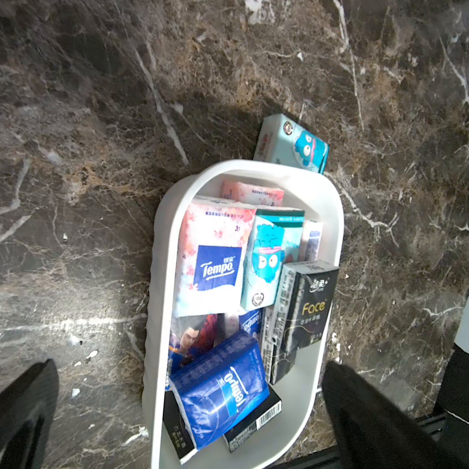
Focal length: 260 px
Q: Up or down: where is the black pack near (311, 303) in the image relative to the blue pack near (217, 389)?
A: Up.
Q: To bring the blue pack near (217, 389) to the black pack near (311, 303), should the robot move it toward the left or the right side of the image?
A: Right.
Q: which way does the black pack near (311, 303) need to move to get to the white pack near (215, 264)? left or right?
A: Left.
